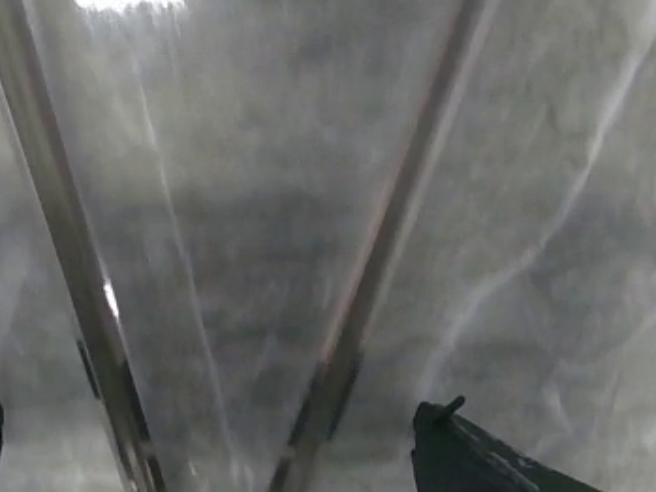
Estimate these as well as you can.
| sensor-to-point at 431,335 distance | 5.8 inches |
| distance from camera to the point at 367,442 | 6.1 inches |
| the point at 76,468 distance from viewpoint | 6.0 inches |
